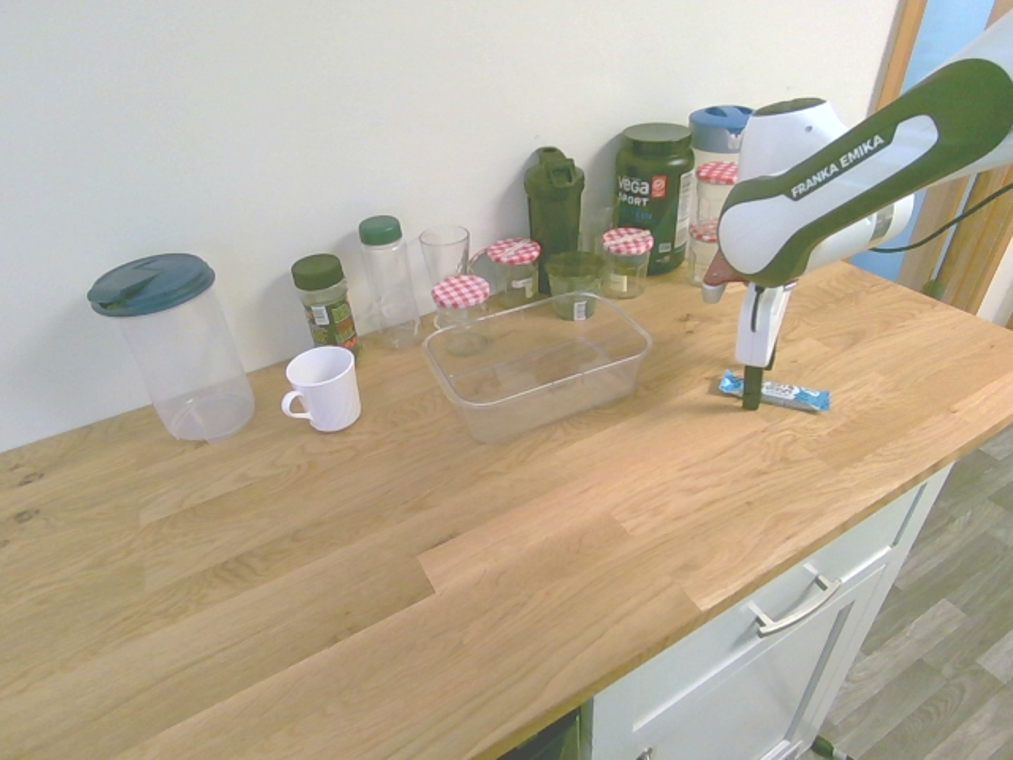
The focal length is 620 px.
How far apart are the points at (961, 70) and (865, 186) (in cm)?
8.6
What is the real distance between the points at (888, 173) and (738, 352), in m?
0.278
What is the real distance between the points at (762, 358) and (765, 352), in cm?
0.9
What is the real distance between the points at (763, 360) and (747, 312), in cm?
5.7
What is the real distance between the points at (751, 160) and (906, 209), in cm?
14.9
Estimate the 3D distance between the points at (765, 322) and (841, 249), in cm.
12.2
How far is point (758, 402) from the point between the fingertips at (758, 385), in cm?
5.0
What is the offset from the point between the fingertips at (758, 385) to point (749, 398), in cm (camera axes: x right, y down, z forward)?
-2.8, 1.5, -4.0
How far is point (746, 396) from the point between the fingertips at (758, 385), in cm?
5.3
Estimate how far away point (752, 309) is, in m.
0.642
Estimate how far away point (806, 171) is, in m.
0.481
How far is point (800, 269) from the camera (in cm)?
53.9
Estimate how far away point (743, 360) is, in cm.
68.5
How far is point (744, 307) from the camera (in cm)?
66.0
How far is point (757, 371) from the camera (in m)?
0.733
